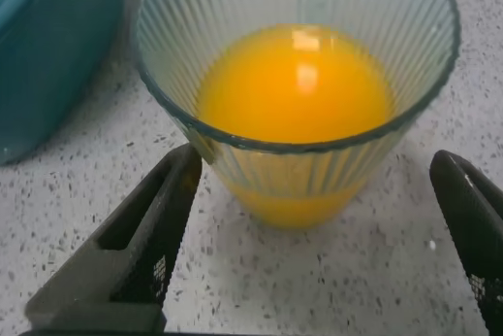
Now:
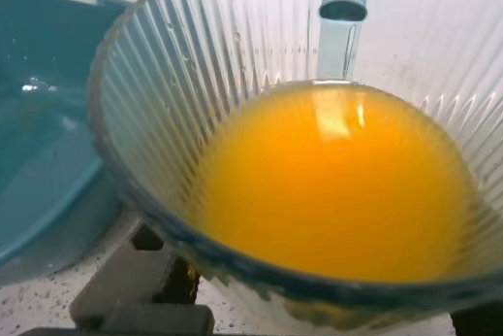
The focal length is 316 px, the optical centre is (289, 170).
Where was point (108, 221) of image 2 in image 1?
[61, 106]
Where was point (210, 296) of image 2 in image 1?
hidden
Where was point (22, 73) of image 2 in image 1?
out of view
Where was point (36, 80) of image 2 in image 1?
out of view
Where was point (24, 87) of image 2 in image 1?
out of view
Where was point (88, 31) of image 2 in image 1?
out of view
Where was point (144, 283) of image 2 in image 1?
on the gripper
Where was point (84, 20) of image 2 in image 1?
out of view
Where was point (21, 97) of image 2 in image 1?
out of view
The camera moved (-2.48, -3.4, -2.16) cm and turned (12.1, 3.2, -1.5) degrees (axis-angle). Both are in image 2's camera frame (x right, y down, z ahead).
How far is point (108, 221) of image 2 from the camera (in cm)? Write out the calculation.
Same point in image 1: (61, 106)
Lens distortion: small
Without the rotation = (61, 106) rotated by (-12.1, -3.2, 1.5) degrees = (40, 166)
Disparity in x = 40 - 108 = -68 px
Pixels from centre = 40 - 289 = -249 px
Depth = (focal length * move right - pixels from centre * move ahead) / disparity = (316 * (-2.48) - (-249) * (-2.16)) / (-68) = (-783.68 - 537.84) / (-68) = -1321.52 / (-68) = 19.4 cm
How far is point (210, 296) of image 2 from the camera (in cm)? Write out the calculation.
Same point in image 1: hidden, so can't triangulate
Depth ≈ 18.9 cm
